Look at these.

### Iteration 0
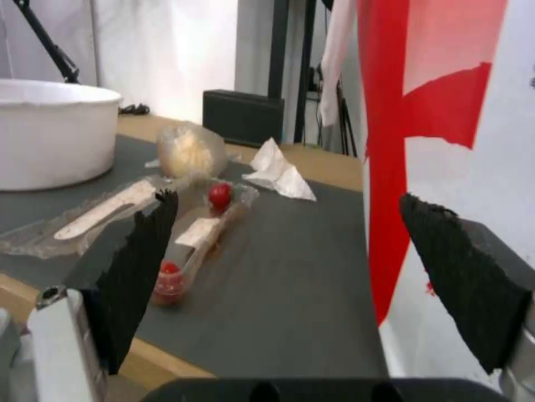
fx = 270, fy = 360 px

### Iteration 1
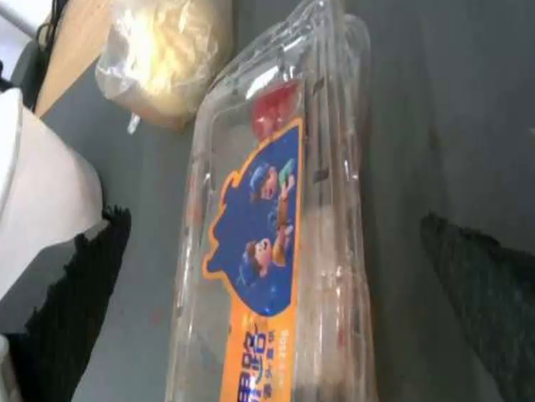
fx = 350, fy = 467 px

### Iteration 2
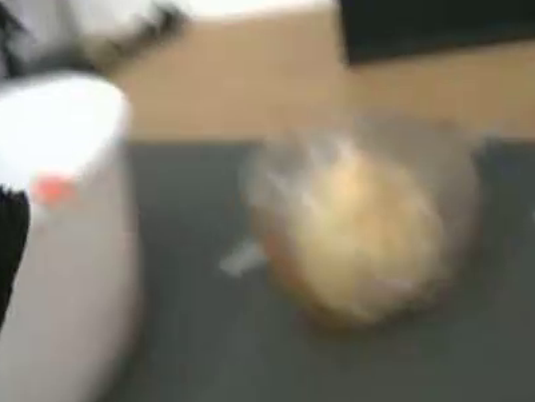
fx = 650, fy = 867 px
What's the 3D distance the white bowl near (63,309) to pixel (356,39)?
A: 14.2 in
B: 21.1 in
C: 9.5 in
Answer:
A
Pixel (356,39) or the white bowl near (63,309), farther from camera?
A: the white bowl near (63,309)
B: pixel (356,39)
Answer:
B
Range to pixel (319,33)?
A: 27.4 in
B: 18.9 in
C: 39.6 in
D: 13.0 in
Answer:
A
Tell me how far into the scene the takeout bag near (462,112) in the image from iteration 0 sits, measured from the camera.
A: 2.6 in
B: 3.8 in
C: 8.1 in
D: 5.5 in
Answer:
D
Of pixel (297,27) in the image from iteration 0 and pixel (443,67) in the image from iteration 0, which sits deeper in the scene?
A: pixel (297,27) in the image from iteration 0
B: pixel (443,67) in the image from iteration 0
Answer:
A
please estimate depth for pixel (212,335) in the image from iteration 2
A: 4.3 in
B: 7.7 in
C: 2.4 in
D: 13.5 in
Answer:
D
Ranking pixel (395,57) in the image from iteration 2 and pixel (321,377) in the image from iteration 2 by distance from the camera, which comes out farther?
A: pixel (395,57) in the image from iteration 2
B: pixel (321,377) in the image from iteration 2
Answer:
A
